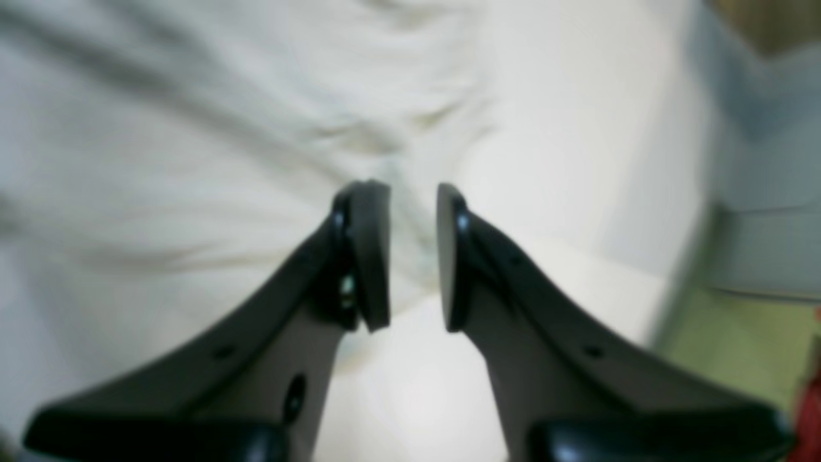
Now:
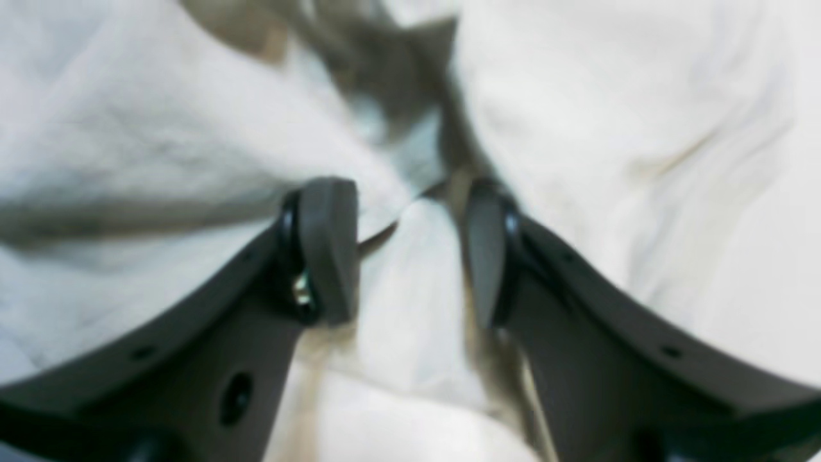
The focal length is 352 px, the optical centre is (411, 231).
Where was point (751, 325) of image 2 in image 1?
[522, 197]
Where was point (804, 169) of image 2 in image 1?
[537, 106]
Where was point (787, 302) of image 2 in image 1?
[540, 183]
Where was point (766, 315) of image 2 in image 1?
[530, 191]
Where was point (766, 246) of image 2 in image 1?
[523, 151]
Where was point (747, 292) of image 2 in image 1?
[517, 178]
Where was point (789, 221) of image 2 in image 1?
[534, 136]
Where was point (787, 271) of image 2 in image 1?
[537, 165]
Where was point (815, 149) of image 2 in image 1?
[541, 95]
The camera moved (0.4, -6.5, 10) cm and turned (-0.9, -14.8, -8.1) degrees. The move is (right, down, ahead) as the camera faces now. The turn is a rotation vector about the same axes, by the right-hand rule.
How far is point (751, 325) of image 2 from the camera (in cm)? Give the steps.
Same point in image 1: (522, 197)
Lens distortion: small
Without the rotation = (522, 197) rotated by (0.9, 14.8, 8.1) degrees = (638, 212)
Disparity in x = 638 - 751 = -113 px
Pixels from centre = 638 - 411 = 227 px
Depth = (focal length × move right - pixels from centre × move ahead) / disparity = (352 × 0.4 - 227 × 10) / (-113) = (140.8 - 2270) / (-113) = -2129.2 / (-113) = 18.8 cm
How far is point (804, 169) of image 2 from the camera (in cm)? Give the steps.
Same point in image 1: (537, 106)
Lens distortion: too large to triangulate
Depth ≈ 18.0 cm
